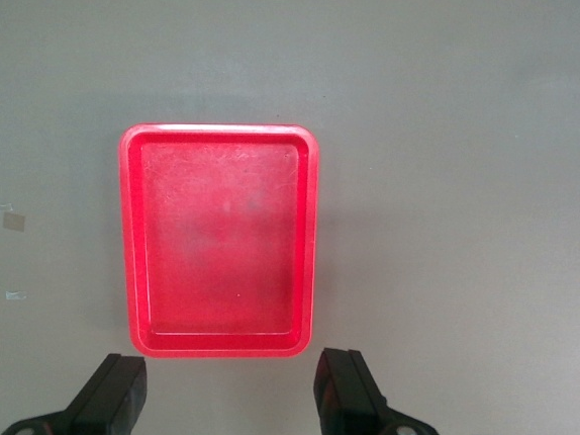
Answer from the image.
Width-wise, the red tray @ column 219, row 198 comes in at 26.3 cm.
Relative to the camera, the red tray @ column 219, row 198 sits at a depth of 55.6 cm.
